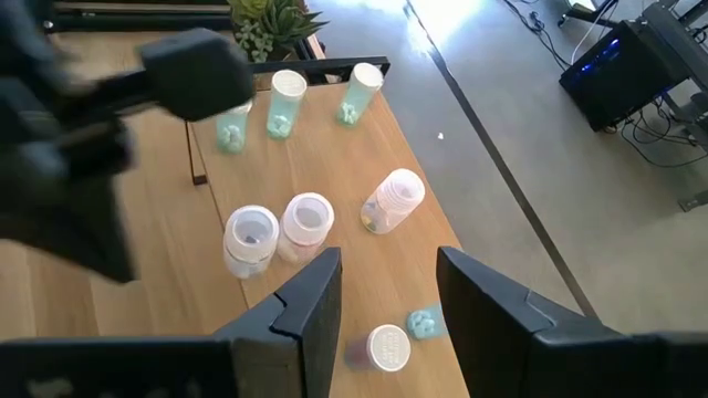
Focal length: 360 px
- How broad is the light blue bottle near (289,84) (centimetres)? No need to be exact.
- Best guess: 2 cm.
- If I'm looking through this camera, how far away is the white cap near (387,343) (centimetres)? No need to be exact.
- The white cap near (387,343) sits about 21 cm away.
- With the gripper opened to 4 cm, will the white cap near (387,343) fit between the fingers?
- yes
